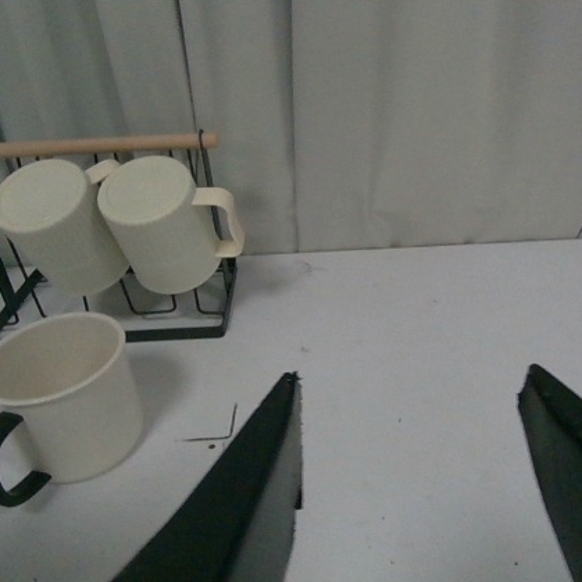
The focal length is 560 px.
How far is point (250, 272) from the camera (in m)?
0.626
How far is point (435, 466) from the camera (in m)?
0.396
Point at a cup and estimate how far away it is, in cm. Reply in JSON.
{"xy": [60, 374], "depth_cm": 42.5}
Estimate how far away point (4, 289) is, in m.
0.545
